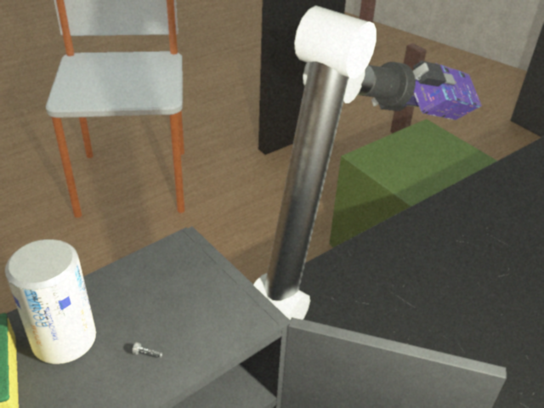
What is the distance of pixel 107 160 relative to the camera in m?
2.505

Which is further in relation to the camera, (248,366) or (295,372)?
(248,366)

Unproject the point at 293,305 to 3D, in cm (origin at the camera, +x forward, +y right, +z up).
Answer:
(89.1, 3.2, -15.1)

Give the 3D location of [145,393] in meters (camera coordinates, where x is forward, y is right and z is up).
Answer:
(0.603, -0.127, -0.190)

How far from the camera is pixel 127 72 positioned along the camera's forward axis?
2138mm

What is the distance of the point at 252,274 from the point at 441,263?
94.8cm

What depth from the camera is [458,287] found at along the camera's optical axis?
113.5 cm

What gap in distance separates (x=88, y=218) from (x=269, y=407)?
1.618 metres

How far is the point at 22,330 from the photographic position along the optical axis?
65.7cm

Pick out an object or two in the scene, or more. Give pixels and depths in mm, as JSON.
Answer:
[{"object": "box", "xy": [448, 96], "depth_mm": 1103}]

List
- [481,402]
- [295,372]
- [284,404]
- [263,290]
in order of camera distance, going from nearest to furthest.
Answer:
[481,402] → [295,372] → [284,404] → [263,290]

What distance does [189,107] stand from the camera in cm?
285.4

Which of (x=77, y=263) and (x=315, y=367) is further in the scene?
(x=315, y=367)

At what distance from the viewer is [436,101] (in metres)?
1.120

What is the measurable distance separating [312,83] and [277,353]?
1.082ft

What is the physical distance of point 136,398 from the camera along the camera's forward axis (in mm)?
599

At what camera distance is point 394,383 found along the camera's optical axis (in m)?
0.689

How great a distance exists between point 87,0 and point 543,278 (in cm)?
173.5
